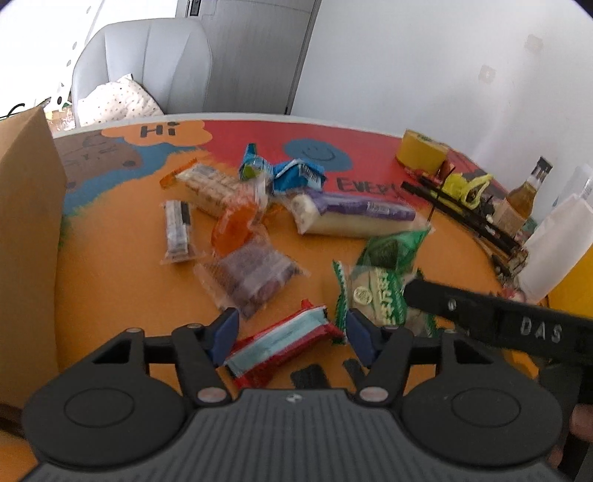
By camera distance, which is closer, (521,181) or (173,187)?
(173,187)

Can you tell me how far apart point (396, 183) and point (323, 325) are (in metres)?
0.280

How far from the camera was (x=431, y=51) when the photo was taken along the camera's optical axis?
0.693 metres

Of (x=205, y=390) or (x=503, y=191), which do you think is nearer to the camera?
(x=205, y=390)

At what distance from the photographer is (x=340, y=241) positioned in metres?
0.241

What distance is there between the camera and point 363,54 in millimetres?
1039

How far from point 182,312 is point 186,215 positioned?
0.072 metres

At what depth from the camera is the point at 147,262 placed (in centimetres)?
18.0

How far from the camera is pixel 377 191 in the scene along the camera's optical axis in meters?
0.322

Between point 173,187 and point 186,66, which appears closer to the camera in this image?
point 173,187

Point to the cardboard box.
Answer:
[26,241]

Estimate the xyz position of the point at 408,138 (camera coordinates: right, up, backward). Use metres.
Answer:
(0.184, 0.175, -0.387)

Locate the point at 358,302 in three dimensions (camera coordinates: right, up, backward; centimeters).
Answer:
(4.3, -3.5, -17.4)

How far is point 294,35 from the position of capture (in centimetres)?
142.2

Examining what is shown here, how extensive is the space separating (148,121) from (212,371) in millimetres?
395

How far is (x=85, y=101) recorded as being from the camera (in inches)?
20.89

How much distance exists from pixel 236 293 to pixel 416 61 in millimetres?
1062

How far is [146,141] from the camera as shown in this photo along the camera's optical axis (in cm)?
29.4
